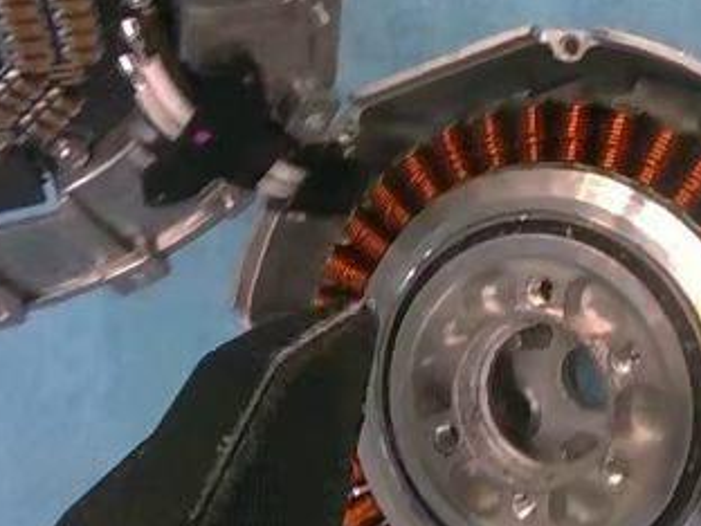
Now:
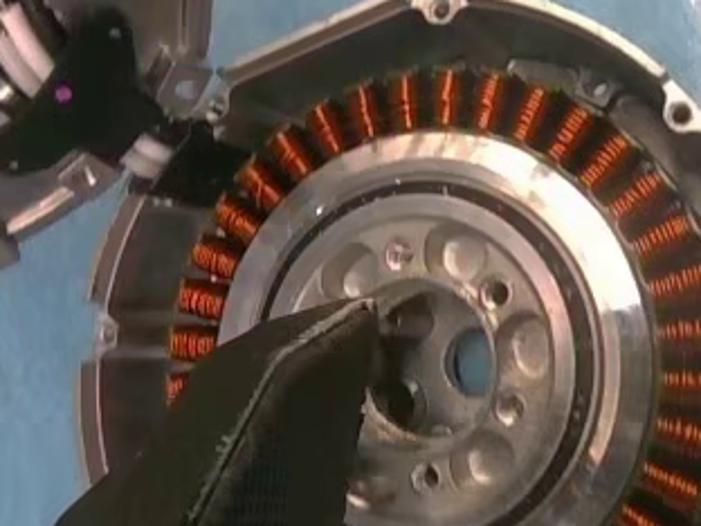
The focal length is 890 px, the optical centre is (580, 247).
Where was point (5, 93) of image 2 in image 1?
[150, 136]
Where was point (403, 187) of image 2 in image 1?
[527, 225]
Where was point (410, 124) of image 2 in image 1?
[535, 158]
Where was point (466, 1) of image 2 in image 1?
[596, 41]
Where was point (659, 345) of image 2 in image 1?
out of view
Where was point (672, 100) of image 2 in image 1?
out of view
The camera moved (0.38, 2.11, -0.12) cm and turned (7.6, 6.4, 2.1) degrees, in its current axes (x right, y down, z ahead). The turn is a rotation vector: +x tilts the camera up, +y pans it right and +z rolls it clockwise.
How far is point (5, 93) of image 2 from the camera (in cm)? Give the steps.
In image 1: (150, 136)
Lens distortion: too large to triangulate
Depth by eye ~ 10.4 cm
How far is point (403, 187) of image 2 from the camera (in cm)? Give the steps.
In image 1: (527, 225)
Lens distortion: small
Corrected for the turn = (527, 225) rotated by (-7.6, -6.4, -2.1) degrees = (427, 348)
Disparity in y = 348 - 187 = 161 px
Pixels from centre = 348 - 247 = 101 px
Depth = (focal length * move down - pixels from centre * move ahead) / disparity = (890 * 2.11 - 101 * (-0.12)) / 161 = (1877.9 - (-12.12)) / 161 = 1890.02 / 161 = 11.7 cm
